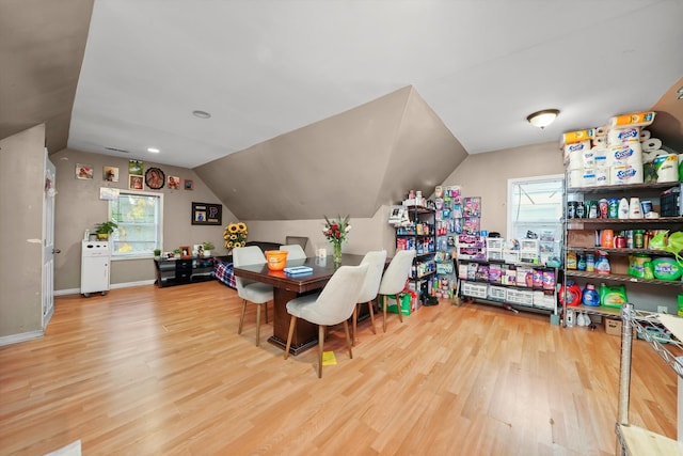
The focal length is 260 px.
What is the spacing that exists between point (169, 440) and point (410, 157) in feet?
11.7

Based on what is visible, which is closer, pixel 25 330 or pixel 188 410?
pixel 188 410

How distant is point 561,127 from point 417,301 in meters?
3.02

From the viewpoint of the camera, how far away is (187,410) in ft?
5.82

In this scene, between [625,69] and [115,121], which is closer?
[625,69]

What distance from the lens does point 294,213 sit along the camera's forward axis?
526 centimetres

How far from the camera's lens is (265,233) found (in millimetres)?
6129

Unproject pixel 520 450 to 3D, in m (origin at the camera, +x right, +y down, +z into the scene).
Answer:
(1.04, 1.29, 1.49)

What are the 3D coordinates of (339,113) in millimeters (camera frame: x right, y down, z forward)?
(-19, -1354, 3045)

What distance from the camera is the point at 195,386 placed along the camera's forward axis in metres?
2.04

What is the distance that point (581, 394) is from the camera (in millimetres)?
1964

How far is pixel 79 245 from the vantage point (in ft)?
15.2

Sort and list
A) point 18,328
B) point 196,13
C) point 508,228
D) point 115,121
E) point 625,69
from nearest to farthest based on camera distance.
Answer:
point 196,13
point 625,69
point 18,328
point 115,121
point 508,228

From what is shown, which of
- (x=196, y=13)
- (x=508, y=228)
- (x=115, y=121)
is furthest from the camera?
(x=508, y=228)

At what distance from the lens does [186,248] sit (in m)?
5.82

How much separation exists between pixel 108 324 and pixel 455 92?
485 cm

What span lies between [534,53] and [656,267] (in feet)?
9.66

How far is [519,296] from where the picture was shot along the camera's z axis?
372 cm

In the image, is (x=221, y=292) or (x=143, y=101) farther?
(x=221, y=292)

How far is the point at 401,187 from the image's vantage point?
405cm

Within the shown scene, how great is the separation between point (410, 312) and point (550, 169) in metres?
2.96

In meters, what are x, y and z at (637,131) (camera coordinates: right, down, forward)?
(3.30, -1.07, 2.86)

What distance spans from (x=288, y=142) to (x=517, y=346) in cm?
383
